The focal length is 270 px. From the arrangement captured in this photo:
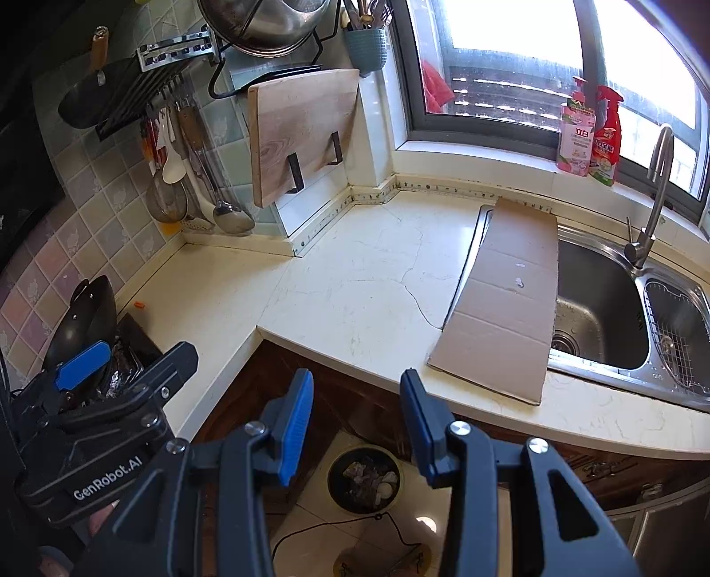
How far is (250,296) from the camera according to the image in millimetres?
523

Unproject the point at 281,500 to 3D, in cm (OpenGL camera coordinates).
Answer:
(-25.3, -66.8, -73.0)

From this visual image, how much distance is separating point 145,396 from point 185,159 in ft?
1.905

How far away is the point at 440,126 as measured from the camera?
673 mm

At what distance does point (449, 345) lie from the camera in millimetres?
360

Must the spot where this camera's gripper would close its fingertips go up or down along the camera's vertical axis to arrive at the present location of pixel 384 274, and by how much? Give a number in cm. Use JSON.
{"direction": "up", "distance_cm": 9.3}

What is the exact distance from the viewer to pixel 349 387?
1.582 feet

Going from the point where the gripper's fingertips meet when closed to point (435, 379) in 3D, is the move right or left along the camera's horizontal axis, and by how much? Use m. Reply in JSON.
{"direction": "right", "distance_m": 0.103}

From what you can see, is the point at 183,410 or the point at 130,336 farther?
the point at 130,336

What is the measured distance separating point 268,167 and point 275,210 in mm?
129

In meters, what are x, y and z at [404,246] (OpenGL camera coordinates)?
(0.100, 0.118, -0.538)

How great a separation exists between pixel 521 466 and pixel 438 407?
0.128 feet

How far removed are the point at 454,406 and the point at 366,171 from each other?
0.590 metres

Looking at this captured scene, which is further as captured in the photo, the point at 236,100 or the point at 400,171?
the point at 400,171

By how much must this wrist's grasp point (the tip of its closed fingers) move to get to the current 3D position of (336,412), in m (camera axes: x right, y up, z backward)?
(-0.057, -0.279, -0.626)

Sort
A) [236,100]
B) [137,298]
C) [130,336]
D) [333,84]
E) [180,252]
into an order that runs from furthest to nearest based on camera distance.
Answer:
[180,252]
[137,298]
[130,336]
[333,84]
[236,100]

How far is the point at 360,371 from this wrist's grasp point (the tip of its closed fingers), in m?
0.255

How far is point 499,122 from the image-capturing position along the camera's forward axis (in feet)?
1.873

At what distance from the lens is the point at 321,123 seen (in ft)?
1.464

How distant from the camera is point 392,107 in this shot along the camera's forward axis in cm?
59.1

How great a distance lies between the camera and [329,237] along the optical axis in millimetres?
610

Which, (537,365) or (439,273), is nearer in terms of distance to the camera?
(537,365)

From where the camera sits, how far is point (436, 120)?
2.185 feet

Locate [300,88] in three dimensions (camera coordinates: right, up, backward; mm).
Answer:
(-90, 353, -333)

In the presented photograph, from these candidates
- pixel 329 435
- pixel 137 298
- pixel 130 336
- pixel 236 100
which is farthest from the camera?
pixel 329 435

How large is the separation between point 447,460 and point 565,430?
317 millimetres

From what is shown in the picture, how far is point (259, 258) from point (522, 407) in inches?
23.61
